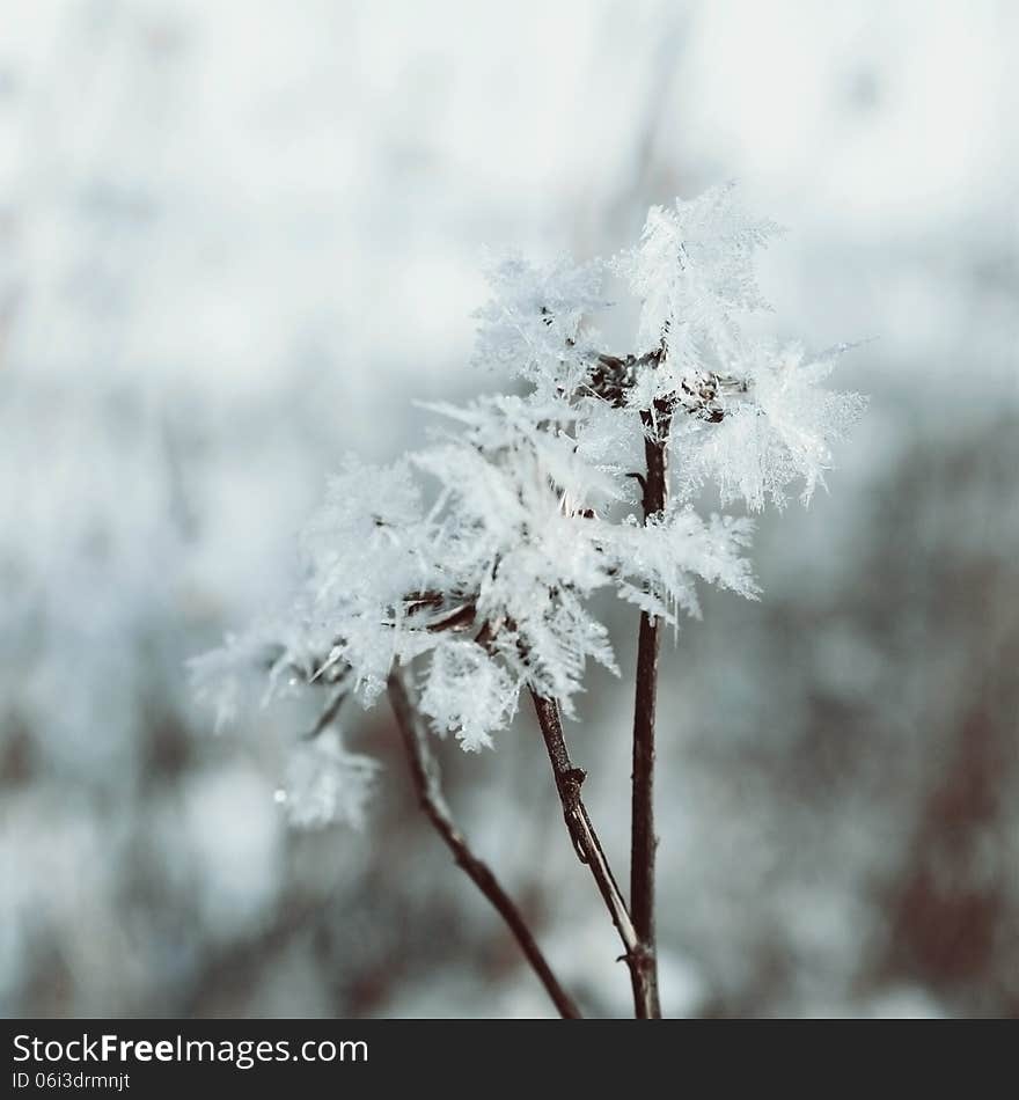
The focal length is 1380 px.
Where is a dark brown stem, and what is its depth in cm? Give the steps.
Location: (644, 740)
Edge pixels: (644, 1018), (662, 407)
Size in the image = sqrt((662 - 644)^2 + (1018 - 407)^2) = 611 px
Real size: about 5.4 cm
Distance from the camera = focal length * real size / size in the image = 1380 * 5.4 / 611 = 12.2 cm
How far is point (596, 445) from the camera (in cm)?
11.9
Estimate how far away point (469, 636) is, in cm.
11.4
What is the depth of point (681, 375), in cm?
11.7
